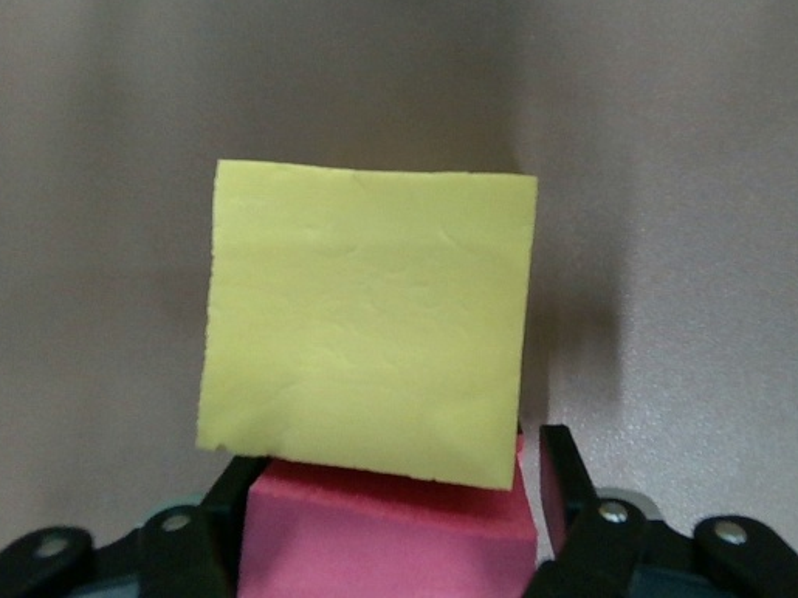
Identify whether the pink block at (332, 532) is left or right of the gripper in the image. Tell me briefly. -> In this image, the pink block at (332, 532) sits on the gripper's left.
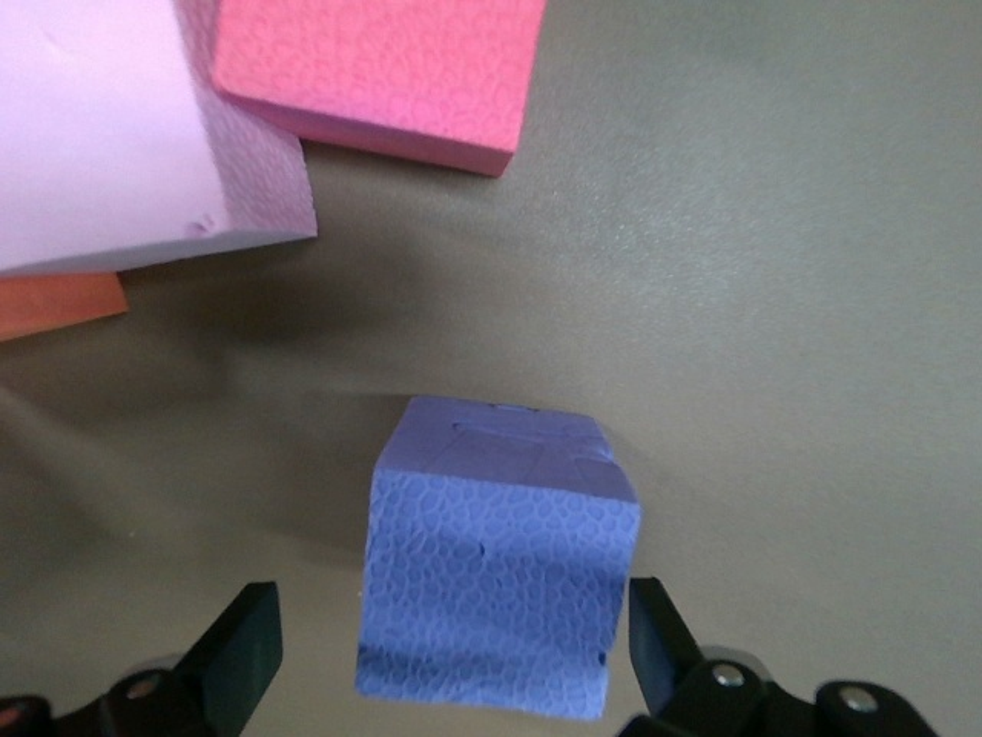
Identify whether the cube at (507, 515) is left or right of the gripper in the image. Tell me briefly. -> In this image, the cube at (507, 515) sits on the gripper's right.
